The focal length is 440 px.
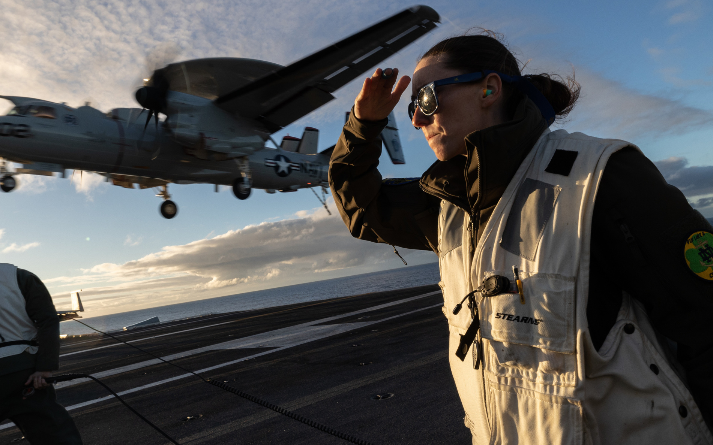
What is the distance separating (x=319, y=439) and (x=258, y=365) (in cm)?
401

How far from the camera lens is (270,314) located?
62.2 feet

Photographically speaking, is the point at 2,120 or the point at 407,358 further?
the point at 2,120

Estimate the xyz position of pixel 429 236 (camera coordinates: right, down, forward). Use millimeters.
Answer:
(341, 65, 2022)

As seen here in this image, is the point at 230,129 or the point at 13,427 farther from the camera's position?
the point at 230,129

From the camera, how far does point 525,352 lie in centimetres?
123

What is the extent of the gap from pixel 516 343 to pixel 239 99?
17.1 meters

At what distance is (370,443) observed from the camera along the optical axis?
3.64 metres

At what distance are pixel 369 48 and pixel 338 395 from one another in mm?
13627

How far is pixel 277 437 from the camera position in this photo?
440 centimetres

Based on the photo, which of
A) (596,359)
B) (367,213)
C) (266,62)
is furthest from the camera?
(266,62)

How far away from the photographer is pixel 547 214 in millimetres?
1224

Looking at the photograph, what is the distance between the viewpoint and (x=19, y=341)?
348 cm

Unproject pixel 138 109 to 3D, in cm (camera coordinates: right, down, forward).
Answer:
(-839, -440, 1675)

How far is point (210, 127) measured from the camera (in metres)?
17.0

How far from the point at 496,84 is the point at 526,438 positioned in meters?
1.13

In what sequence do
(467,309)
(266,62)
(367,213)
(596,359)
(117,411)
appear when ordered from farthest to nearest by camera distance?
(266,62)
(117,411)
(367,213)
(467,309)
(596,359)

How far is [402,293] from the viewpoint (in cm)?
2016

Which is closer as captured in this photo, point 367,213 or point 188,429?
point 367,213

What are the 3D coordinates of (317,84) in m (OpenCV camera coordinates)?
(-1.54, -5.48, 17.07)

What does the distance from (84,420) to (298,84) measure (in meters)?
13.9

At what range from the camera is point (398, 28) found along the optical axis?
15749 millimetres

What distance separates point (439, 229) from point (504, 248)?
1.40 feet
